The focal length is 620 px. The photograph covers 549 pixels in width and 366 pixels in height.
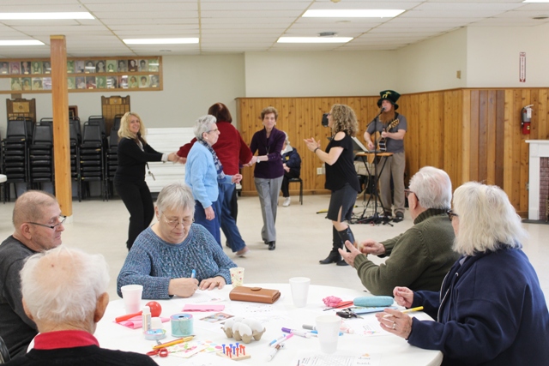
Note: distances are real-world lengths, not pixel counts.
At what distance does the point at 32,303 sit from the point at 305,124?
1098 cm

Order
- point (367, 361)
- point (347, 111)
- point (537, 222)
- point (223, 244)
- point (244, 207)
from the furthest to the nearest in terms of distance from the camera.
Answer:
point (244, 207) → point (537, 222) → point (223, 244) → point (347, 111) → point (367, 361)

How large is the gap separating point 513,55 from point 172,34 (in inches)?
209

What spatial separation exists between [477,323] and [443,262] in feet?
2.36

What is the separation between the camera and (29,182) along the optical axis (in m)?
12.0

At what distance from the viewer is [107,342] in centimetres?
228

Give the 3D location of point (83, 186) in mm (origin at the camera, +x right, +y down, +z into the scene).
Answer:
(-3896, 70, 12578)

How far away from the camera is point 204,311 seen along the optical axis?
2625 millimetres

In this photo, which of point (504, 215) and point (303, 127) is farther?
point (303, 127)

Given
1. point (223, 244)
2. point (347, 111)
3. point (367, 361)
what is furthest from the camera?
point (223, 244)

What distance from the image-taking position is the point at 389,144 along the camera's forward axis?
390 inches

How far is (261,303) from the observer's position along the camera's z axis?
107 inches

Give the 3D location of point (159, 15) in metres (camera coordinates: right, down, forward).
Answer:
(-1.49, -2.19, 8.04)

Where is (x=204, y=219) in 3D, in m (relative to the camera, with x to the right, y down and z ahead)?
(-0.65, 0.34, 5.76)

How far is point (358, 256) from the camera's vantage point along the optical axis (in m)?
3.21

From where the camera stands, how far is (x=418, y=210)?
3135 mm

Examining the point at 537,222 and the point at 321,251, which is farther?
the point at 537,222

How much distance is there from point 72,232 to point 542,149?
22.3ft

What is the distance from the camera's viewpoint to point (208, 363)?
6.76ft

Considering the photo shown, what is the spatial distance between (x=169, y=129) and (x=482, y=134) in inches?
243

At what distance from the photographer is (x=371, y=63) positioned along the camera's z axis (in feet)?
41.2

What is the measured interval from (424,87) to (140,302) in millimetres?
9327

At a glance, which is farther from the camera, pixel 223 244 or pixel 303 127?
pixel 303 127
